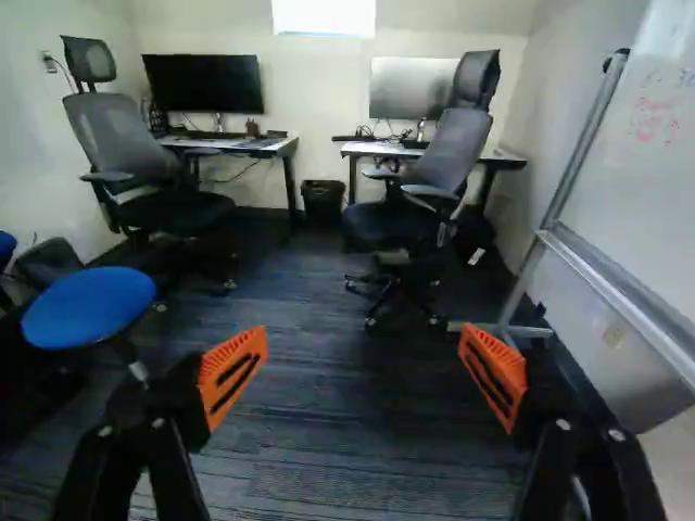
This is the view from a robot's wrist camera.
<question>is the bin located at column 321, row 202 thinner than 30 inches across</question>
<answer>yes</answer>
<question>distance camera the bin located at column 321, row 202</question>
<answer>225.3 centimetres</answer>
